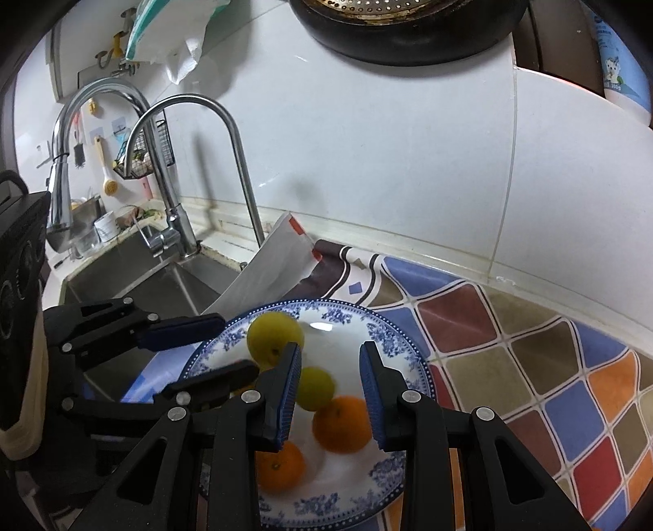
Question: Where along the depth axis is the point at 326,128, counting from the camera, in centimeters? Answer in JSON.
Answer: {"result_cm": 23.5}

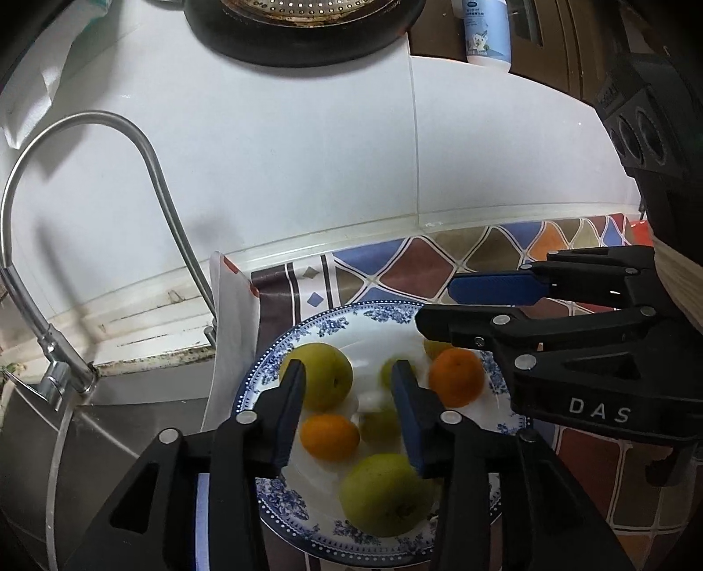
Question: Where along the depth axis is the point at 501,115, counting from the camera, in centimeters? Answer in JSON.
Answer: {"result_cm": 22.7}

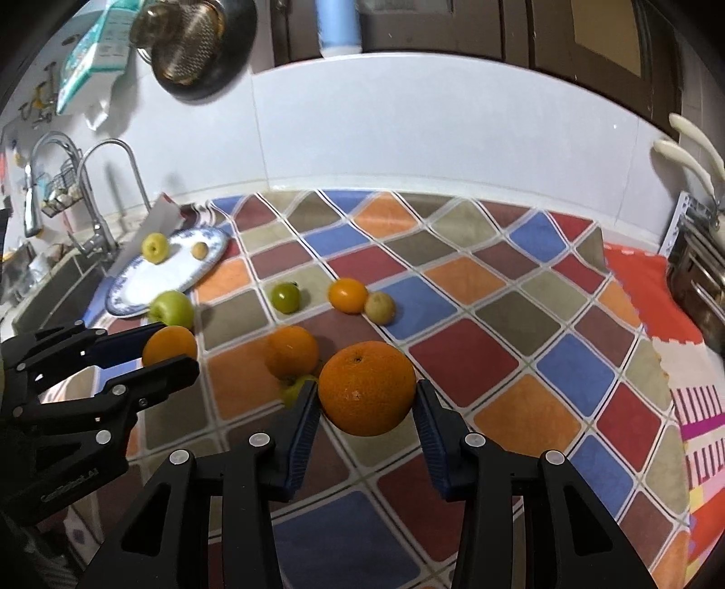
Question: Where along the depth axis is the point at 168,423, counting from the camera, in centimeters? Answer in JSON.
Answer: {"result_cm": 16.8}

